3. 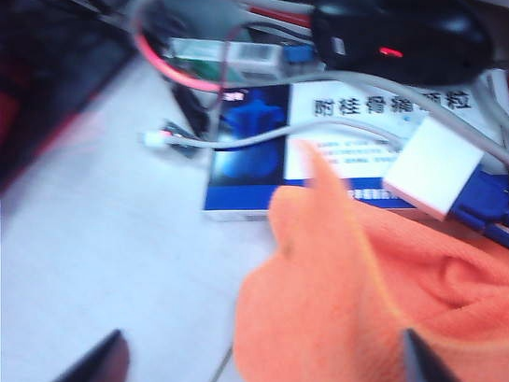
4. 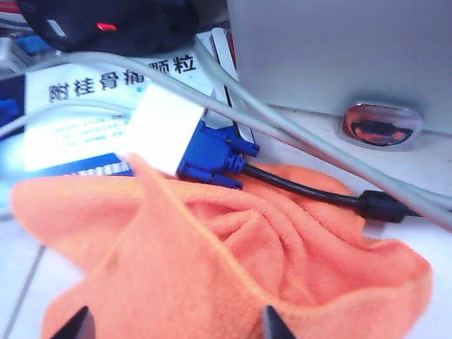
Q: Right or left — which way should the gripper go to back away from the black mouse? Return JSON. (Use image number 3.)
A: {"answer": "left"}
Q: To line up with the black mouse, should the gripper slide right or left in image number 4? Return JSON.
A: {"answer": "left"}
